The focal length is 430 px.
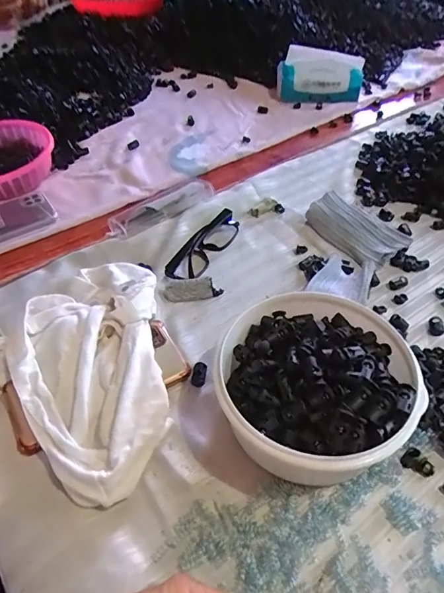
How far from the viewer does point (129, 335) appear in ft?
1.352

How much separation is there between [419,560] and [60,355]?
1.137 ft

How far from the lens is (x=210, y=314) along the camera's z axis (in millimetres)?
492

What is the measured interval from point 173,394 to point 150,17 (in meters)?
1.038

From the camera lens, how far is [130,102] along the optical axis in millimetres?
956

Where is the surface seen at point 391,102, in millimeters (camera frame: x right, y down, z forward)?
(341, -389, 864)

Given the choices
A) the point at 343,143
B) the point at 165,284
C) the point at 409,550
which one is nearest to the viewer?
the point at 409,550

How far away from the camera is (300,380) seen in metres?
0.329

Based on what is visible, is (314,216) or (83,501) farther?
(314,216)

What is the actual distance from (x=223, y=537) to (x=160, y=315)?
23.6cm

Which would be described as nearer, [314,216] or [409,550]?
[409,550]

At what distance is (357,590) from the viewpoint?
11.95 inches

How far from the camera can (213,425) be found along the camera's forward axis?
393mm

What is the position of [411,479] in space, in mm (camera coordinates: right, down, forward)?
(156, 150, 353)

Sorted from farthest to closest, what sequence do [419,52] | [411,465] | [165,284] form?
[419,52] > [165,284] > [411,465]

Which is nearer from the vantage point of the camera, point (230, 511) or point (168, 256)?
point (230, 511)

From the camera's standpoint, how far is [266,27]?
98.2 centimetres

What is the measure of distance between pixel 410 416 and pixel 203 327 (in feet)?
0.767

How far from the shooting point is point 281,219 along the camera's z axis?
0.607 m

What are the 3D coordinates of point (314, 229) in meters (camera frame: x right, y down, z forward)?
(0.122, -0.087, 0.563)

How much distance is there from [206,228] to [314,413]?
0.314 metres

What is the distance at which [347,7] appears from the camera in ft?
3.410

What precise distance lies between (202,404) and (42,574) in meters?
0.179
